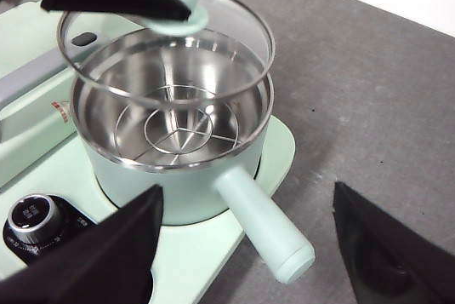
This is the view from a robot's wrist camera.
| sideways alignment to the knob | Left: 6 inches |
| up-down alignment to the knob, tool frame | Down: 4 inches |
| the knob distance along gripper axis | 5 inches |
